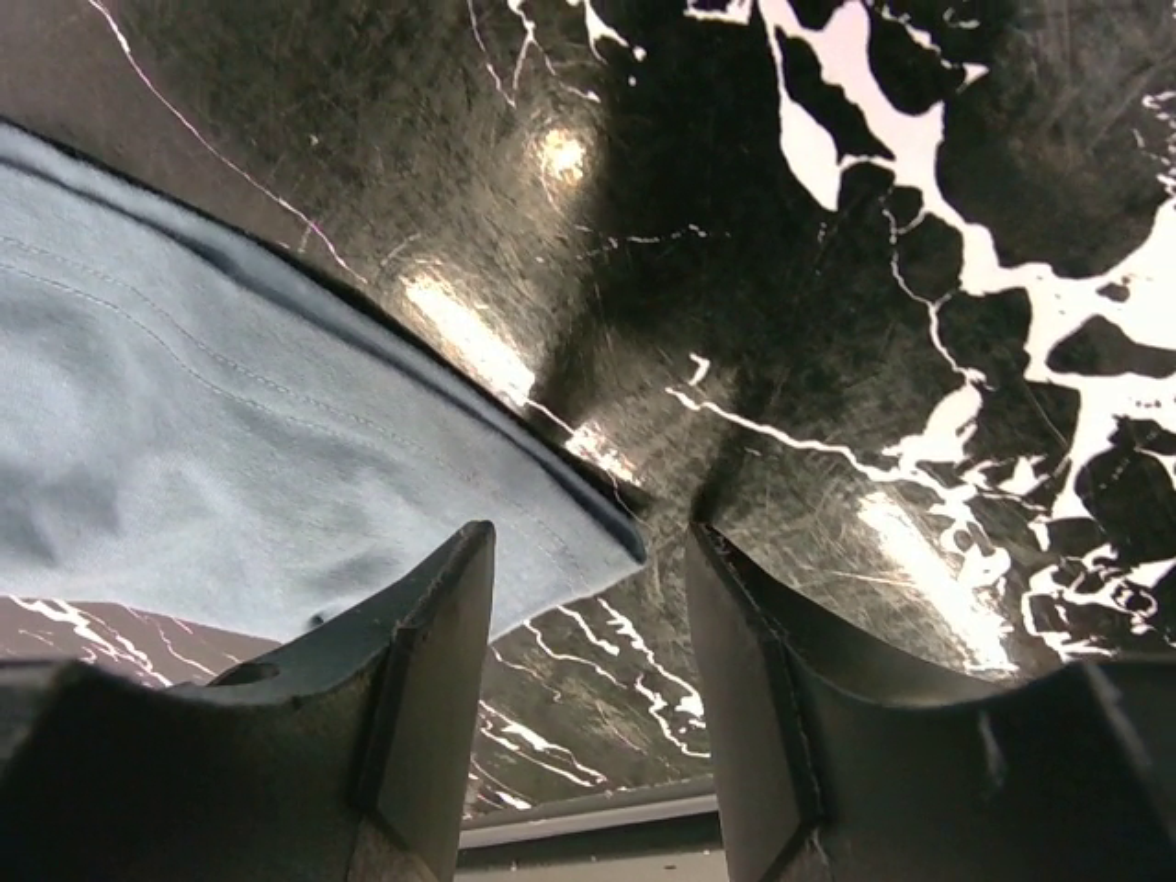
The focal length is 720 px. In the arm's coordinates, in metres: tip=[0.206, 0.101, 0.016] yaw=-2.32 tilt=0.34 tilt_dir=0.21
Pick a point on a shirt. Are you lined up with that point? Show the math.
Shirt: at (607, 533)
Spot straight below the gripper: (595, 521)
Error right in the image ≈ 0.002 m
Error up in the image ≈ -0.004 m
Image right, in the arm's axes = (cos(yaw), sin(yaw)) = (cos(-2.32), sin(-2.32)) = (-0.681, -0.732)
Image up, in the arm's axes = (-sin(yaw), cos(yaw)) = (0.732, -0.681)
Move = error right × image right + error up × image up = 0.002 × (-0.681, -0.732) + (-0.004) × (0.732, -0.681) = (-0.004, 0.001) m
Goal = tip + move = (0.206, 0.101) + (-0.004, 0.001) = (0.202, 0.102) m
Length of the move = √((-0.004)² + 0.001²) = 0.004 m
Lined up (within 0.02 m)? 0.004 < 0.02, so yes
